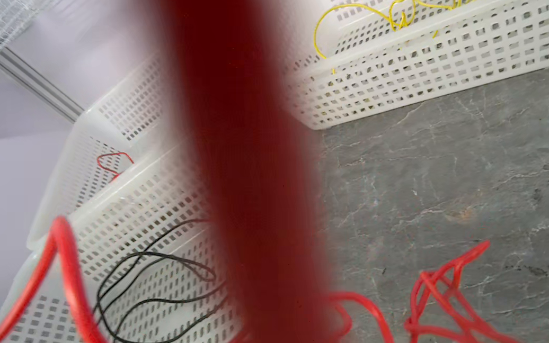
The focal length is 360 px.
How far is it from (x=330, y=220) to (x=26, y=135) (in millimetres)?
781

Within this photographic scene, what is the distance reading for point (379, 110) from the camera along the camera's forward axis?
1.275ft

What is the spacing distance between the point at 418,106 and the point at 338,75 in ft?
0.33

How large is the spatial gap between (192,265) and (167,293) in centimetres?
4.2

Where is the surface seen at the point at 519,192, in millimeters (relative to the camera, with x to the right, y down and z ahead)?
(190, 16, 263)

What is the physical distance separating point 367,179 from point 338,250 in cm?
7.8

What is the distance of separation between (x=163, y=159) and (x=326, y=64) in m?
0.21

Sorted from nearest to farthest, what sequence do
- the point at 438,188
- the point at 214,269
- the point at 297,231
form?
the point at 438,188 < the point at 297,231 < the point at 214,269

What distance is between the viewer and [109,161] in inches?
28.51

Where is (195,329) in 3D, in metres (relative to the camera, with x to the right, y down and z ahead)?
(-0.082, 0.157, 0.373)

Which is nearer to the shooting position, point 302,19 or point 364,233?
point 364,233

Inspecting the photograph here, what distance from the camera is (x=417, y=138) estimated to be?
353mm

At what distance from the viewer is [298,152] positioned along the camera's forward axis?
0.45 meters

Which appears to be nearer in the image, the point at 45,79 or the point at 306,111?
the point at 306,111

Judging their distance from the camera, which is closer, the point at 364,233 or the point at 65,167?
the point at 364,233

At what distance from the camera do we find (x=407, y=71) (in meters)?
0.33

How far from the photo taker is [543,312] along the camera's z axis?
21.2cm

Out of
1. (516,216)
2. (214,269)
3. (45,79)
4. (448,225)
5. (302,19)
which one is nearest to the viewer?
(516,216)

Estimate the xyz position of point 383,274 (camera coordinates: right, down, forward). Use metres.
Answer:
(0.093, 0.082, 0.291)

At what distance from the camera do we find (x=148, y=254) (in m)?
0.47

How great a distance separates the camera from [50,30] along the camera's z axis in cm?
75.6

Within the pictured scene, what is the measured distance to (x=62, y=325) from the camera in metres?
0.45

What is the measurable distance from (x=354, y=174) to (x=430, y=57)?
127 millimetres
